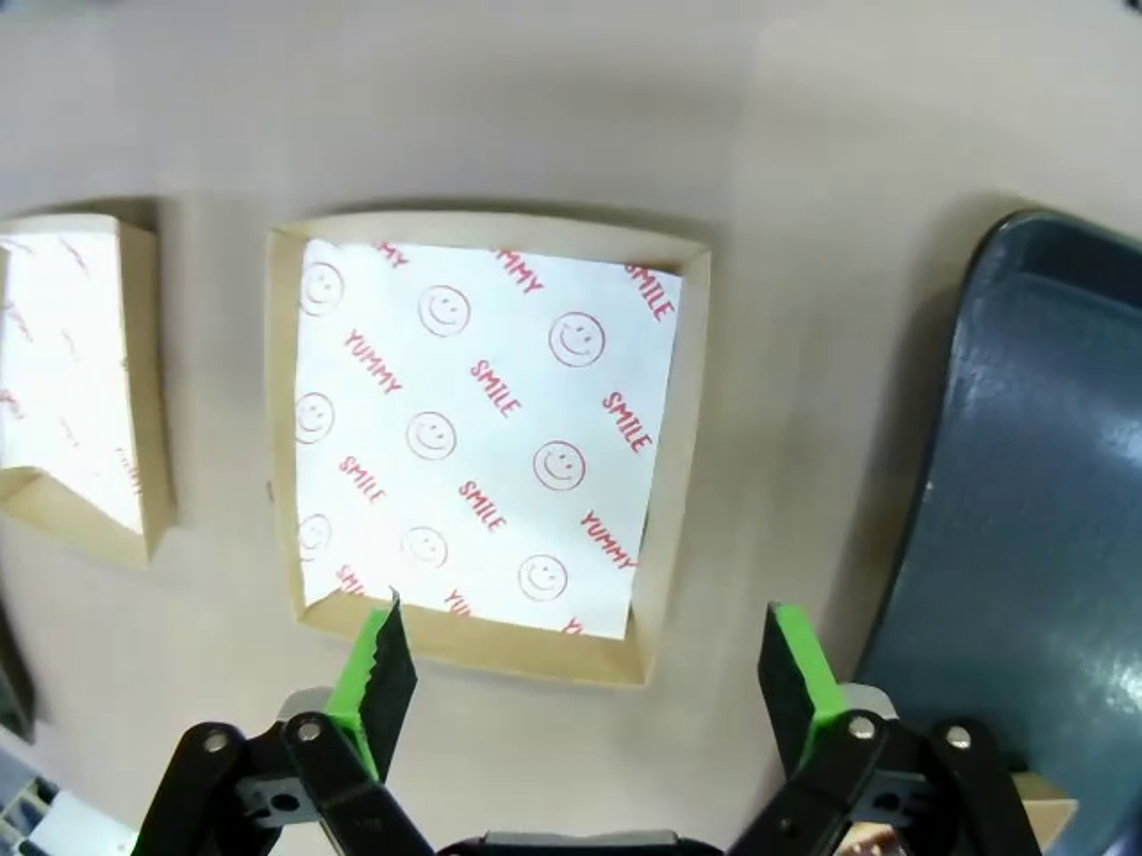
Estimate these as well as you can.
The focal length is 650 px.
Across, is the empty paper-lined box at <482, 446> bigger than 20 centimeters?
nope
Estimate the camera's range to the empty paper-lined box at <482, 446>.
21.6 centimeters
